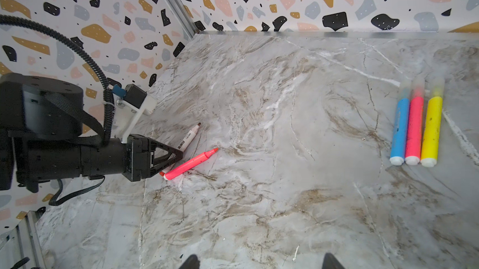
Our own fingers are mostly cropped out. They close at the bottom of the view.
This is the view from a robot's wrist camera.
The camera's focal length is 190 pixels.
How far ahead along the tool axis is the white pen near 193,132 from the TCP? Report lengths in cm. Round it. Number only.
33
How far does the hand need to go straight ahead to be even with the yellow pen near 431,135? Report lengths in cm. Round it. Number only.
16
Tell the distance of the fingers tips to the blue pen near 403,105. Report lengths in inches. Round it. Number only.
12
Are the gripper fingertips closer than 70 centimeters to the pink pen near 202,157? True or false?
True.
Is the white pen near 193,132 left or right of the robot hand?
left
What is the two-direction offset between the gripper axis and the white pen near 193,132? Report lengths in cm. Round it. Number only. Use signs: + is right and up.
-14, -5
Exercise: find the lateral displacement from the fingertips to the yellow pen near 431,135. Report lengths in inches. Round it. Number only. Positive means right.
9
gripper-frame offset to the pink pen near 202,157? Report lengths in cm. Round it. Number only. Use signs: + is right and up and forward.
-11, -8, 27
